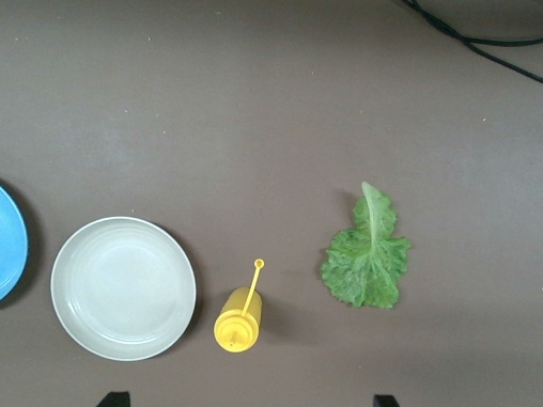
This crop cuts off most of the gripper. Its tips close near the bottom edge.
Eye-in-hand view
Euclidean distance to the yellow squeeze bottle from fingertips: 27.0 cm
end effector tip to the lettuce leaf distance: 41.2 cm
